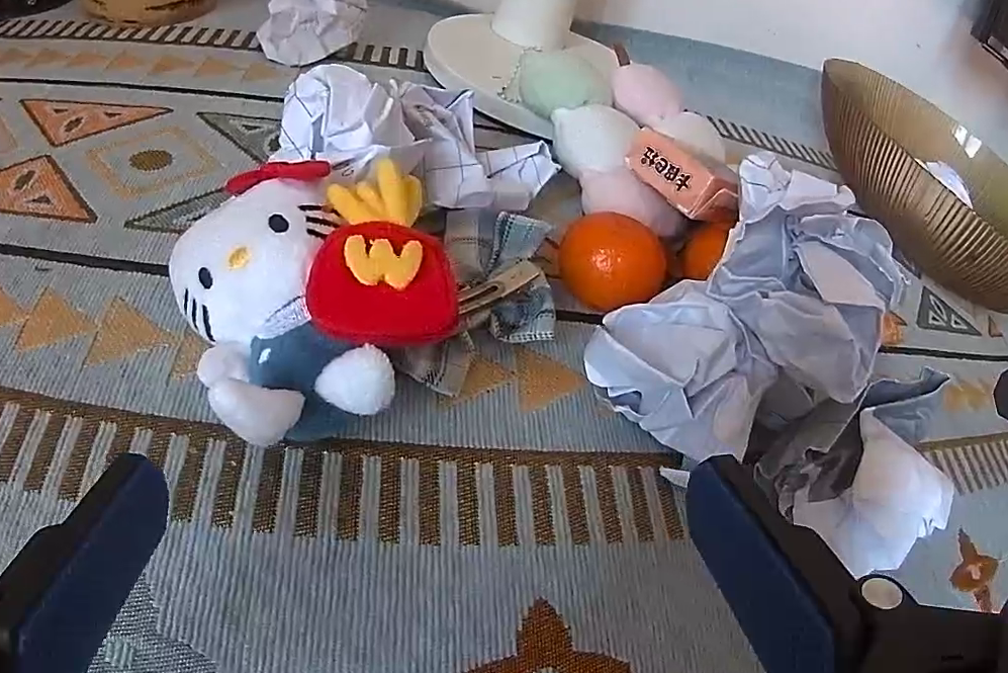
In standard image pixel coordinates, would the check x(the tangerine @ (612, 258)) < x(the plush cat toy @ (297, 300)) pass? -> no
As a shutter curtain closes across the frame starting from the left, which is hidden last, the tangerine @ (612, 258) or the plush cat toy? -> the tangerine
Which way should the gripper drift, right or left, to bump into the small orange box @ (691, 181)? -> right
